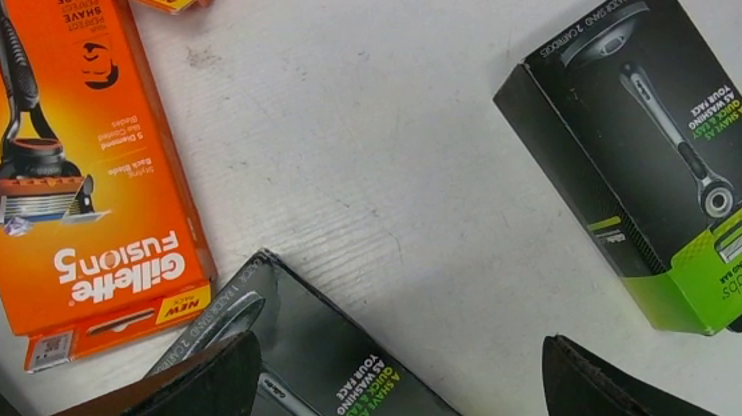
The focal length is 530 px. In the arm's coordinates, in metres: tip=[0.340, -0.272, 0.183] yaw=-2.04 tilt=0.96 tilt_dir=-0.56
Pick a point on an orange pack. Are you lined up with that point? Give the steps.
Orange pack: pixel (104, 263)
Spot straight below the gripper: (377, 330)
Offset right in the picture ≈ -0.145 m
Offset up in the picture ≈ 0.034 m
Picture right, in the arm's axes = (cos(yaw), sin(yaw)) = (cos(-2.04), sin(-2.04)) = (-0.452, -0.892)
Picture up, in the arm's axes = (-sin(yaw), cos(yaw)) = (0.892, -0.452)
Move = offset right × picture right + offset up × picture up = -0.145 × (-0.452, -0.892) + 0.034 × (0.892, -0.452) = (0.096, 0.114) m
Goal = tip + move = (0.340, -0.272) + (0.096, 0.114) = (0.436, -0.158) m
Distance to move = √(0.096² + 0.114²) = 0.149 m
Lined up (within 0.02 m)? 0.149 ≥ 0.02, so no
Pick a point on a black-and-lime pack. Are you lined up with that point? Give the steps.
Black-and-lime pack: pixel (626, 107)
Spot straight below the gripper: (377, 330)
Offset right in the picture ≈ 0.126 m
Offset up in the picture ≈ 0.121 m
Picture right, in the arm's axes = (cos(yaw), sin(yaw)) = (cos(-2.04), sin(-2.04)) = (-0.452, -0.892)
Picture up, in the arm's axes = (-sin(yaw), cos(yaw)) = (0.892, -0.452)
Move = offset right × picture right + offset up × picture up = 0.126 × (-0.452, -0.892) + 0.121 × (0.892, -0.452) = (0.051, -0.167) m
Goal = tip + move = (0.340, -0.272) + (0.051, -0.167) = (0.391, -0.439) m
Distance to move = √(0.051² + (-0.167)²) = 0.175 m
Lined up (within 0.02 m)? 0.175 ≥ 0.02, so no
